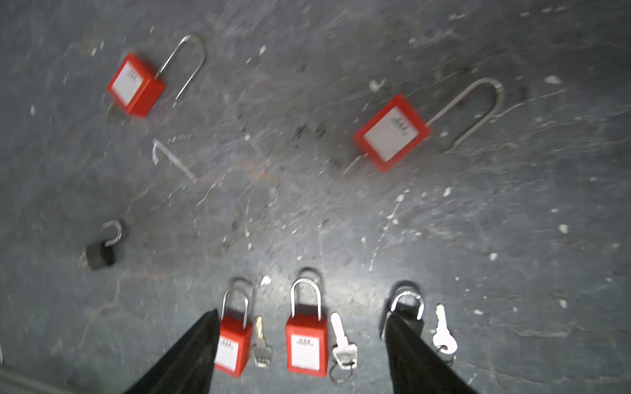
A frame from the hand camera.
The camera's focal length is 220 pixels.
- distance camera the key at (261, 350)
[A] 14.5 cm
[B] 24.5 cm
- B
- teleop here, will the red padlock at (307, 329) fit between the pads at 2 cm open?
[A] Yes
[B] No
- B
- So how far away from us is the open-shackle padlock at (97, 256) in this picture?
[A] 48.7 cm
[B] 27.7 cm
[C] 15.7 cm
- B
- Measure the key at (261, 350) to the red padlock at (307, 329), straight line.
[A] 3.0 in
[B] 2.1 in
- A
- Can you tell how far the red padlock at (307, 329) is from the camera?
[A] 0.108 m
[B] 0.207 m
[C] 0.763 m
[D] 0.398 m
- B
